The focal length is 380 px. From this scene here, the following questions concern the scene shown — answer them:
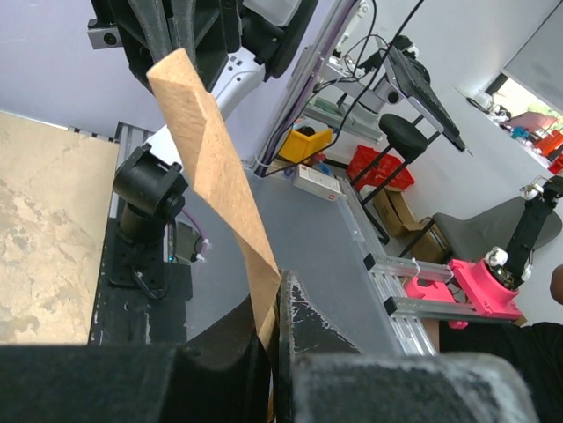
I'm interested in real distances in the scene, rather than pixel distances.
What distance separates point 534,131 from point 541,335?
6.749 feet

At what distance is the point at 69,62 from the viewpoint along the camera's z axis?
26.57 inches

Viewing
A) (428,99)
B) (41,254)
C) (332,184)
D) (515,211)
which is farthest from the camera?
(515,211)

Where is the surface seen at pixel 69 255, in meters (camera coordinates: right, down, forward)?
(-0.282, 0.058, 0.519)

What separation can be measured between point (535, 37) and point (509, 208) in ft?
4.369

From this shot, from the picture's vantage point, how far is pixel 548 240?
2032 millimetres

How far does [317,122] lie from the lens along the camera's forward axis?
43.88 inches

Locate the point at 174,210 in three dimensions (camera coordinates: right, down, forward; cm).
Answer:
(-14.0, -0.2, 50.7)

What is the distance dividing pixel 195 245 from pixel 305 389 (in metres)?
0.604

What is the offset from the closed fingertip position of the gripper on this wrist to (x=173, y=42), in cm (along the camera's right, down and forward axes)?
(-4.3, -9.4, 0.6)

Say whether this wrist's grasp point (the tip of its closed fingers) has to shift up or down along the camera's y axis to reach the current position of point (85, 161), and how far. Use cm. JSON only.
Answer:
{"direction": "up", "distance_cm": 11.1}

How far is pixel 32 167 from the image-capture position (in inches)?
23.48

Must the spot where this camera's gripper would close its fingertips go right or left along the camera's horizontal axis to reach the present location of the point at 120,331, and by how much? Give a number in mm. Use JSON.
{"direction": "left", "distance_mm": 196}

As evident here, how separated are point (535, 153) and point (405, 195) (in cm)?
96.8

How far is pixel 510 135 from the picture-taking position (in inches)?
94.97

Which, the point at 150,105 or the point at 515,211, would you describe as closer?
the point at 150,105

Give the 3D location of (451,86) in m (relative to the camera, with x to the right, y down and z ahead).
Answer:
(1.286, -0.939, 2.779)

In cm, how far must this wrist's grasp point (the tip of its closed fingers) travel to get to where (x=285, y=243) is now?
58.8

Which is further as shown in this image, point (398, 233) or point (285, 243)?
point (398, 233)

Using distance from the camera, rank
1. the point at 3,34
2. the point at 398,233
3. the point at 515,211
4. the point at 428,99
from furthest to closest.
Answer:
the point at 398,233, the point at 515,211, the point at 3,34, the point at 428,99

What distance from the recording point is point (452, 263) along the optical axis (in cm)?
91.7

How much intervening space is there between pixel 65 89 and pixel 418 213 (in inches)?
104.53

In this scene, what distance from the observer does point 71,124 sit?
753 mm

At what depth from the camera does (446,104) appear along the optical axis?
284.5 centimetres

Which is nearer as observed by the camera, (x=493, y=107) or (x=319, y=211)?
(x=319, y=211)

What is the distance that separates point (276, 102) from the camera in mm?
804

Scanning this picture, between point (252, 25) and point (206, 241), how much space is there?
33.7 cm
